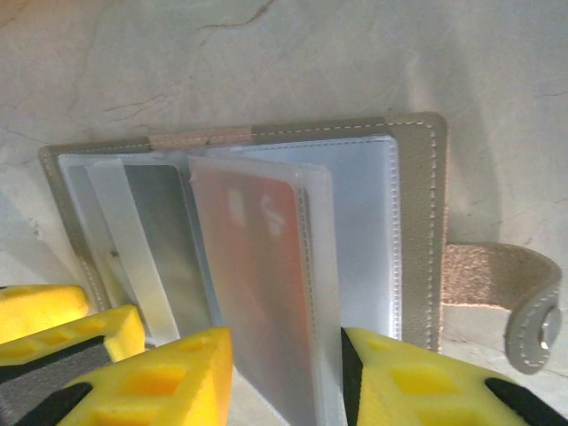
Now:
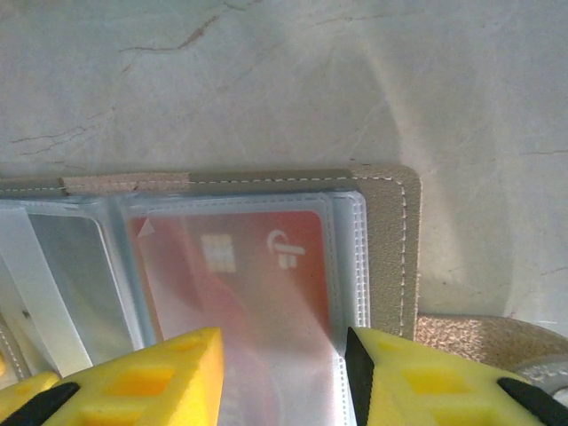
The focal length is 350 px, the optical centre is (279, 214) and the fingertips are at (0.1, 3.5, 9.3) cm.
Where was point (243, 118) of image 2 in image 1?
[299, 79]
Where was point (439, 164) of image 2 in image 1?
[464, 109]
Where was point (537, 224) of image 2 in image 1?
[550, 158]
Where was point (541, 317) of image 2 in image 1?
[555, 242]
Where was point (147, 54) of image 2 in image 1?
[220, 30]
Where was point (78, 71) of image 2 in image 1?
[163, 47]
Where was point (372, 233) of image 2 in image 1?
[405, 171]
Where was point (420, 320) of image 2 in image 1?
[448, 248]
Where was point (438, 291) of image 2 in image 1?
[464, 222]
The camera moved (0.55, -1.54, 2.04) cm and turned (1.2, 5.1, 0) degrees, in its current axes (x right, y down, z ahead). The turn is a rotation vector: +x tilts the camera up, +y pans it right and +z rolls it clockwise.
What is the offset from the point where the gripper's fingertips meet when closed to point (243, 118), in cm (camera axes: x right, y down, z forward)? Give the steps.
In image 1: (299, 79)
Lens distortion: small
Without the rotation = (299, 79) rotated by (-1.2, -5.1, 0) degrees = (268, 88)
Shift in y = 88 - 118 = -30 px
Pixels from centre = 88 - 214 = -126 px
Depth = (focal length * move down - pixels from centre * move ahead) / shift = (350 * (-1.54) - (-126) * 2.04) / (-30) = (-539 - (-257.04)) / (-30) = -281.96 / (-30) = 9.4 cm
Right of the camera = (x - centre x) * depth / focal length = (243 - 279) * 9.4 / 350 = -1.0 cm
Down from the camera = (y - centre y) * depth / focal length = (118 - 214) * 9.4 / 350 = -2.6 cm
Offset = (right, down, depth) - fingertips = (-1.0, -2.6, 9.4) - (0.1, 3.5, 9.3) = (-1.1, -6.1, 0.1) cm
Would closing now pinch that exact spot? no
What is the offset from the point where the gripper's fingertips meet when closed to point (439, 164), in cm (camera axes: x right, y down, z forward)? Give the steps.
In image 1: (464, 109)
Lens distortion: small
Without the rotation = (464, 109) rotated by (-1.2, -5.1, 0) degrees = (425, 121)
Shift in y = 121 - 164 = -43 px
Pixels from centre = 121 - 214 = -93 px
Depth = (focal length * move down - pixels from centre * move ahead) / shift = (350 * (-1.54) - (-93) * 2.04) / (-43) = (-539 - (-189.72)) / (-43) = -349.28 / (-43) = 8.1 cm
Right of the camera = (x - centre x) * depth / focal length = (439 - 279) * 8.1 / 350 = 3.7 cm
Down from the camera = (y - centre y) * depth / focal length = (164 - 214) * 8.1 / 350 = -1.2 cm
Offset = (right, down, depth) - fingertips = (3.7, -1.2, 8.1) - (0.1, 3.5, 9.3) = (3.6, -4.7, -1.2) cm
Would closing now pinch that exact spot? no
